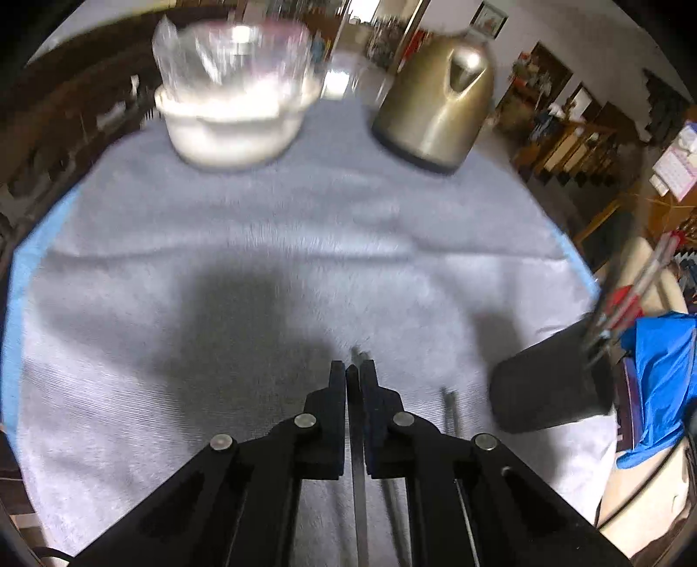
* **distance from camera to the point at <319, 247>:** 22.4cm
* **viewer distance to the point at <425, 378>:** 19.4cm
* **distance camera to the point at <403, 447>:** 6.7cm
* **lens-to-point at <249, 362> distance:** 16.3cm
